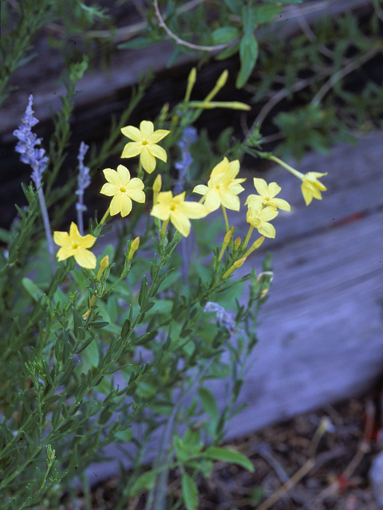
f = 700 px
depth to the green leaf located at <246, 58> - 52 cm
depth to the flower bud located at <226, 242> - 39 cm
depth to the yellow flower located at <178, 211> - 35 cm
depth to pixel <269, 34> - 69 cm
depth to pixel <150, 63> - 68 cm
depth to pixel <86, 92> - 67 cm
